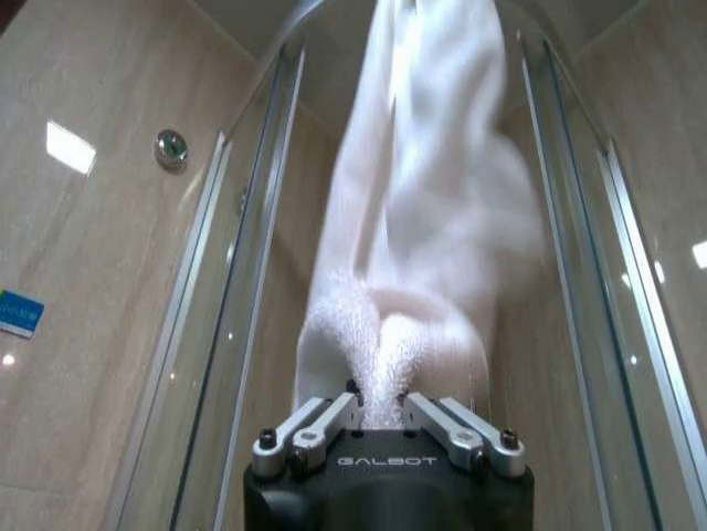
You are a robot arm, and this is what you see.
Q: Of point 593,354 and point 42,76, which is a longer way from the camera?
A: point 42,76
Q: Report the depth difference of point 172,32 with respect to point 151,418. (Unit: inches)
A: approx. 15.0 in
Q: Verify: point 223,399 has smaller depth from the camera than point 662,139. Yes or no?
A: yes
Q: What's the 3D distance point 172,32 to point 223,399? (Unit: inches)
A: approx. 41.9 in
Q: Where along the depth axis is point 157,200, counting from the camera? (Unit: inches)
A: approx. 39.8 in
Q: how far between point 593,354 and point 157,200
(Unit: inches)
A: approx. 42.2 in
